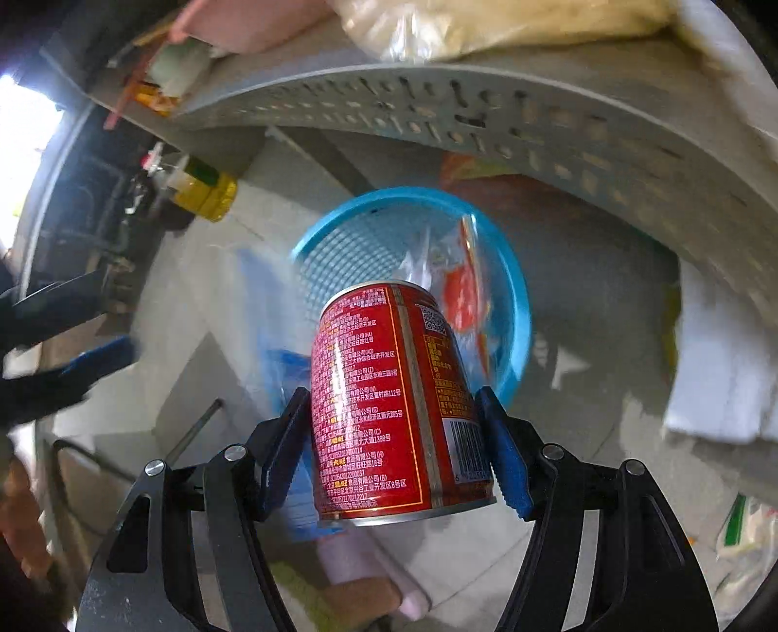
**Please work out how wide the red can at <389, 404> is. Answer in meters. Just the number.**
0.055

